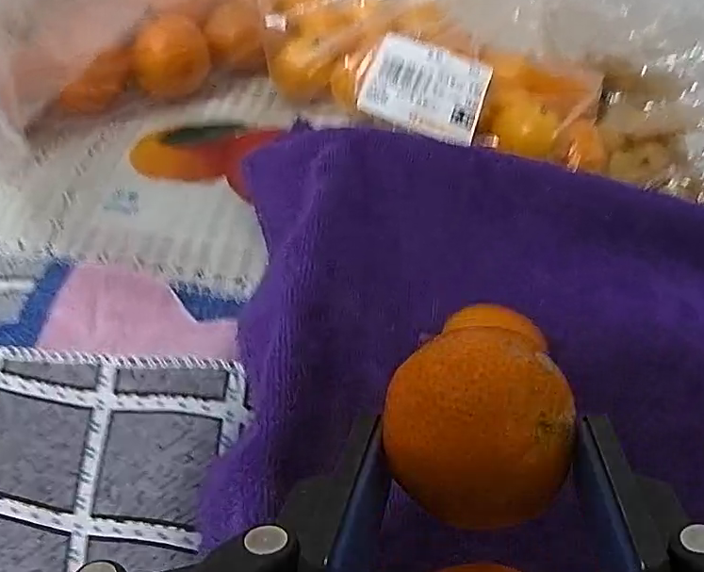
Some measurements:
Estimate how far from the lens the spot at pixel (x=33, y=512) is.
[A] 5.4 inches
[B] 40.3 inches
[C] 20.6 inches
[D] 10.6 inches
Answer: A
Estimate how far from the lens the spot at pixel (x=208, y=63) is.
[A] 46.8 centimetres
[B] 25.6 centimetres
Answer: B
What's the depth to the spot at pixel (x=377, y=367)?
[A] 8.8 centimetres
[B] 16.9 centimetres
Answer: B
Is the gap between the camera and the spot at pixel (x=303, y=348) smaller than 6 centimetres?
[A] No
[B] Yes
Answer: A
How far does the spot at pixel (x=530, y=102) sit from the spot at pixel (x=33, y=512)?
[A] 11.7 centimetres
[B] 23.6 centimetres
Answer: B
